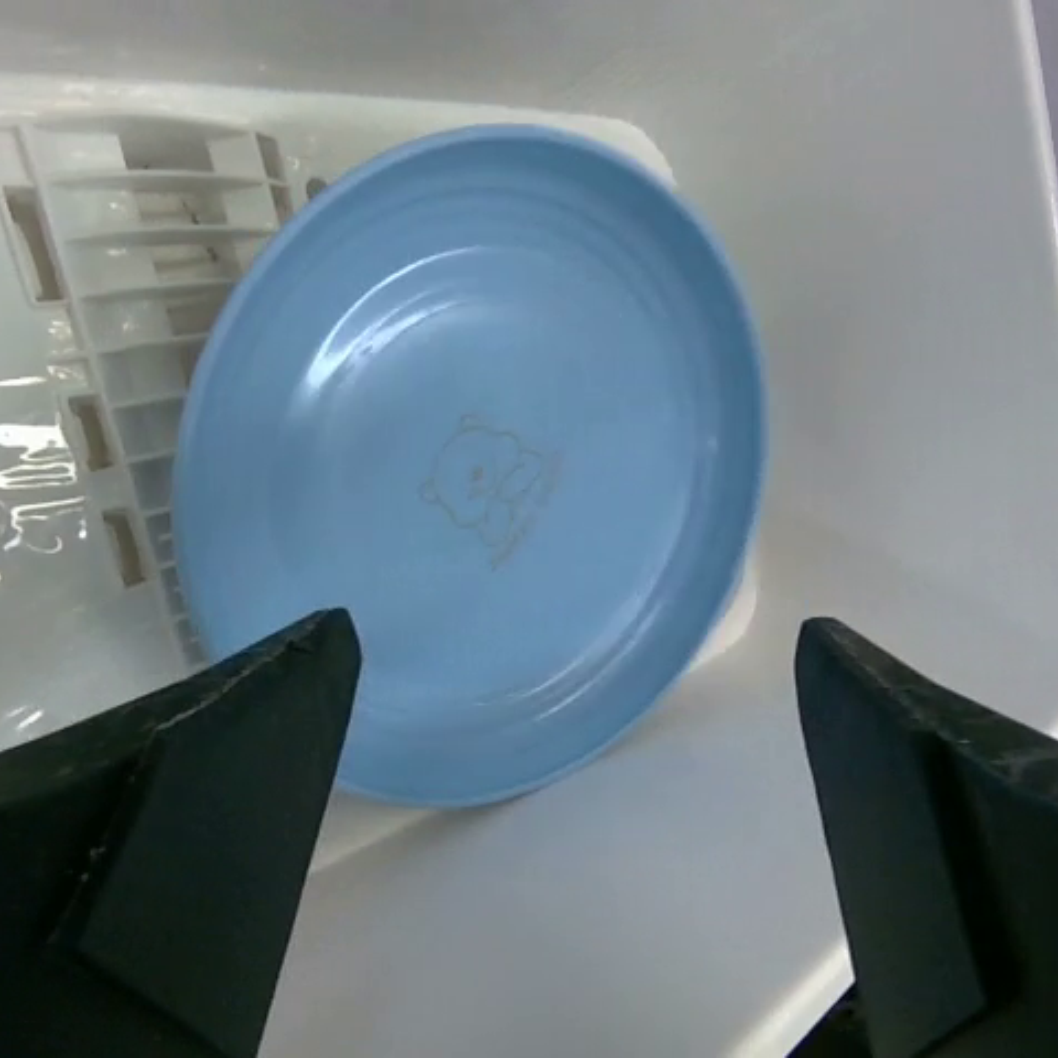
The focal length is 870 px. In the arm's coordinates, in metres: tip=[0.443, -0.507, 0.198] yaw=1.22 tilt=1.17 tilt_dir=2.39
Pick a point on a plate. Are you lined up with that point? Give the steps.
Plate: at (474, 428)
Where the gripper would land if lowered straight down: (267, 641)
Offset right in the image: about 0.046 m
Offset up in the image: about 0.064 m
Image right, in the arm's axes = (cos(yaw), sin(yaw)) = (cos(1.22), sin(1.22)) = (0.344, 0.939)
Image up, in the arm's axes = (-sin(yaw), cos(yaw)) = (-0.939, 0.344)
Move = offset right * image right + offset up * image up = 0.046 * (0.344, 0.939) + 0.064 * (-0.939, 0.344) = (-0.044, 0.065) m
New position = tip + move = (0.443, -0.507) + (-0.044, 0.065) = (0.399, -0.442) m
Distance to move = sqrt((-0.044)^2 + 0.065^2) = 0.078 m
Lined up (within 0.02 m)? 0.078 >= 0.02, so no
